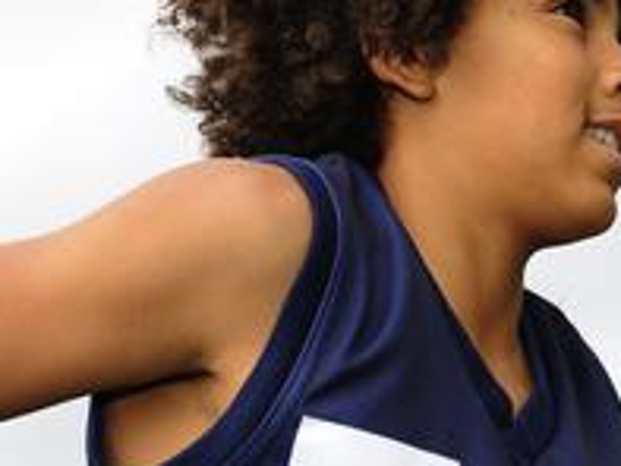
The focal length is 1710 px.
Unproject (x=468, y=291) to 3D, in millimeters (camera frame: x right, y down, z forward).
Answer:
(213, 78, 2303)

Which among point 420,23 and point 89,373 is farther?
point 420,23

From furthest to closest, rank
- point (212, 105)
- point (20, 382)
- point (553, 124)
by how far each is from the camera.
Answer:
point (212, 105), point (553, 124), point (20, 382)

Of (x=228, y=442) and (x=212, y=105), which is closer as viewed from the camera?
(x=228, y=442)

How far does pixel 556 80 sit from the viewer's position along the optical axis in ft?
7.55

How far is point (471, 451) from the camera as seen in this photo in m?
2.08

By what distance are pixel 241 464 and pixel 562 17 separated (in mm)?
860

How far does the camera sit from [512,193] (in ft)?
7.53

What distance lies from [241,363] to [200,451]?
0.12 m

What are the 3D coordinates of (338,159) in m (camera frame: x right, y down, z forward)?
(0.04, -0.10, 2.33)

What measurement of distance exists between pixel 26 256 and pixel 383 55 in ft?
2.43

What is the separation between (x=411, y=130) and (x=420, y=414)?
532mm

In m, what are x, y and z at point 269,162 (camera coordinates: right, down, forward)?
(-0.05, -0.09, 2.11)

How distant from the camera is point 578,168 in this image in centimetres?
229

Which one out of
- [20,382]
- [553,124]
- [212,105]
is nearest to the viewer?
[20,382]

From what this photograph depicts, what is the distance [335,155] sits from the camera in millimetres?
2372

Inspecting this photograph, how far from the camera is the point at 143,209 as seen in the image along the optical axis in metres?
1.94

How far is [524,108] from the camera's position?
7.56 ft

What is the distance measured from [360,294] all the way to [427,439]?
191 millimetres

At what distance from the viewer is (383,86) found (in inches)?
99.5

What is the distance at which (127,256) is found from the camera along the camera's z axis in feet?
6.24

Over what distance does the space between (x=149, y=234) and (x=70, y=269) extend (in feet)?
0.32
